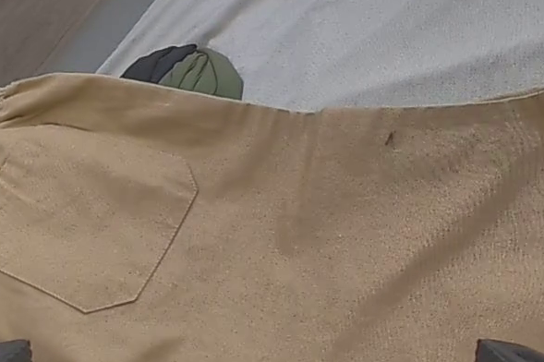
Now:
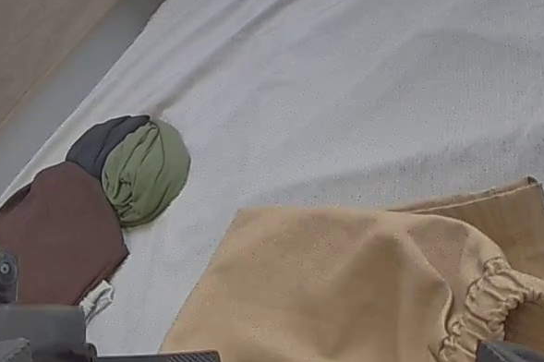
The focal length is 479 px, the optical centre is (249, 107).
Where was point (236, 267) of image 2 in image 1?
[310, 169]
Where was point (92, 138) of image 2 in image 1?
[140, 69]
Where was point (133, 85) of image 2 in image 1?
[175, 19]
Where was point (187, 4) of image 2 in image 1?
out of view
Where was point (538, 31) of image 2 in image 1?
out of view
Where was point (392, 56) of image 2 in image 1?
out of view
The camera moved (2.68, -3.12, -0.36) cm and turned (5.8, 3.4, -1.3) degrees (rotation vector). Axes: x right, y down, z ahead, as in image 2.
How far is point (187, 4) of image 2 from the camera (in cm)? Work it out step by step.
In image 1: out of view, so can't triangulate
Depth ≈ 106.3 cm
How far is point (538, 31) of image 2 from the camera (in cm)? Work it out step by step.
In image 1: out of view, so can't triangulate
Depth ≈ 30.8 cm
